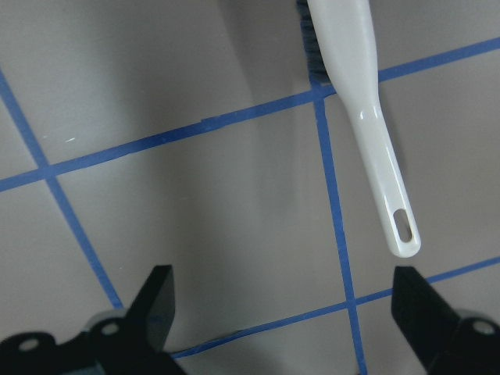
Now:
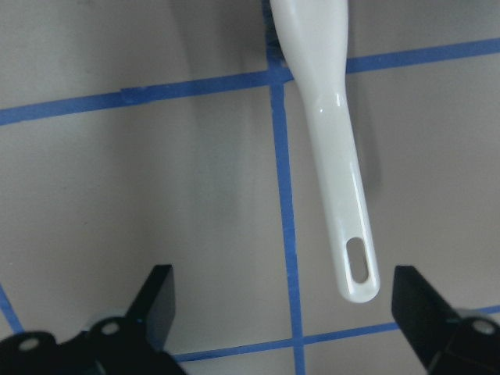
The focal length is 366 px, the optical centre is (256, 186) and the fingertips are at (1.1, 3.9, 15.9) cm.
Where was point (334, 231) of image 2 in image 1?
[382, 206]
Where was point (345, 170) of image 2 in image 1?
[386, 159]
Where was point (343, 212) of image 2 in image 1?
[388, 192]
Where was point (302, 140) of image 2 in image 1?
[341, 139]
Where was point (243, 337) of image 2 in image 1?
[305, 305]
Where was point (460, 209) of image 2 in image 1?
[470, 177]
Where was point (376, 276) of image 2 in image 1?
[417, 236]
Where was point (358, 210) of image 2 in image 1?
[399, 190]
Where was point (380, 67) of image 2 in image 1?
[397, 76]
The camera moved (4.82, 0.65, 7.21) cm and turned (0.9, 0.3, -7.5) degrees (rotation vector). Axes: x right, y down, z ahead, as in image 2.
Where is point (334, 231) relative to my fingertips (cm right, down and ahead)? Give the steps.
In image 1: (382, 206)
Lens distortion: small
Corrected for the turn = (382, 206) rotated by (-0.9, -0.3, 7.5) degrees = (376, 228)
Shift in x = 376 - 334 = 42 px
Pixels from centre = 376 - 256 = 120 px
Depth = (focal length · move right - pixels from centre · move ahead) / shift = (366 · 4.82 - 120 · 7.21) / 42 = (1764.12 - 865.2) / 42 = 898.92 / 42 = 21.4 cm
Right of the camera = (x - centre x) · depth / focal length = (334 - 256) · 21.4 / 366 = 4.6 cm
Down from the camera = (y - centre y) · depth / focal length = (231 - 186) · 21.4 / 366 = 2.6 cm
Offset = (right, down, depth) - fingertips = (4.6, 2.6, 21.4) - (1.1, 3.9, 15.9) = (3.5, -1.3, 5.5) cm
Is that point where the fingertips would close? no
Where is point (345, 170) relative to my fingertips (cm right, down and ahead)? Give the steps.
In image 1: (386, 159)
Lens distortion: small
Corrected for the turn = (386, 159) rotated by (-0.9, -0.3, 7.5) degrees = (386, 182)
Shift in x = 386 - 345 = 41 px
Pixels from centre = 386 - 256 = 130 px
Depth = (focal length · move right - pixels from centre · move ahead) / shift = (366 · 4.82 - 130 · 7.21) / 41 = (1764.12 - 937.3) / 41 = 826.82 / 41 = 20.2 cm
Right of the camera = (x - centre x) · depth / focal length = (345 - 256) · 20.2 / 366 = 4.9 cm
Down from the camera = (y - centre y) · depth / focal length = (170 - 186) · 20.2 / 366 = -0.9 cm
Offset = (right, down, depth) - fingertips = (4.9, -0.9, 20.2) - (1.1, 3.9, 15.9) = (3.8, -4.8, 4.3) cm
Is that point where the fingertips would close? no
